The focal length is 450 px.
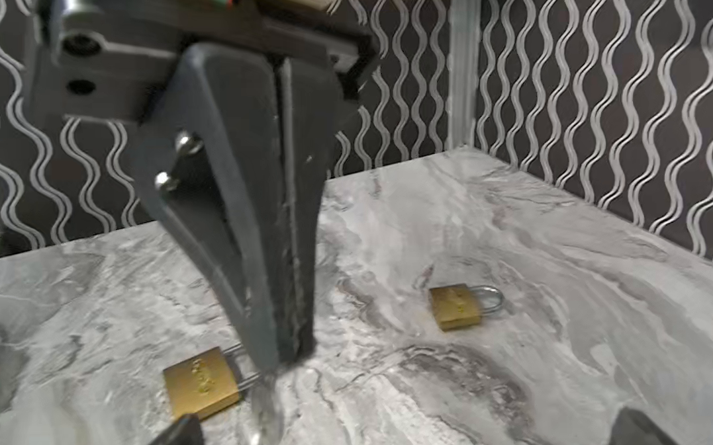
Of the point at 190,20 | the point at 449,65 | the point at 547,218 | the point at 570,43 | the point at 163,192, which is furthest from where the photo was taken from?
the point at 449,65

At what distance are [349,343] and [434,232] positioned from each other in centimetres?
20.5

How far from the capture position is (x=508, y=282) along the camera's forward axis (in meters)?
0.466

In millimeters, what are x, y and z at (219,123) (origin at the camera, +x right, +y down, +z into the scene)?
(-34, -24, 118)

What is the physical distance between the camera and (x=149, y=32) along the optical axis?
113mm

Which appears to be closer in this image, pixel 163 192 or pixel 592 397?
pixel 163 192

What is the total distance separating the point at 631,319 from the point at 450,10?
594 mm

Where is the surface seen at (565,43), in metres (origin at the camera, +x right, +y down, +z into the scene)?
(0.319, -0.256, 0.625)

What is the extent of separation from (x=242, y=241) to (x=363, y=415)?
10.28 inches

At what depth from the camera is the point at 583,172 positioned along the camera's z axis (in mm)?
649

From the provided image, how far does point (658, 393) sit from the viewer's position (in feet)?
1.100

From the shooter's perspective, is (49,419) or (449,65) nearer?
(49,419)

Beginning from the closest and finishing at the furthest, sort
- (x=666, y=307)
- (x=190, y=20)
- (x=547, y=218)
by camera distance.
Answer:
(x=190, y=20)
(x=666, y=307)
(x=547, y=218)

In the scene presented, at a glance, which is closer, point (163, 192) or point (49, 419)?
point (163, 192)

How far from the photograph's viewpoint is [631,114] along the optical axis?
0.560 meters

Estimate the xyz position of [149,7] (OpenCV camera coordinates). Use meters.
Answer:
(-0.050, -0.050, 0.112)

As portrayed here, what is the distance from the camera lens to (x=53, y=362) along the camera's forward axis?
42.4 centimetres

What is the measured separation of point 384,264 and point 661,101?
40.5 centimetres

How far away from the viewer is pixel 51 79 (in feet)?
0.412

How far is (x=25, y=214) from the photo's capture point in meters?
0.629

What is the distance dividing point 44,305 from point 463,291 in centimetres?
41.8

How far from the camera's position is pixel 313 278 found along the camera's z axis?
5.11 inches

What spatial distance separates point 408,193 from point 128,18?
569 millimetres
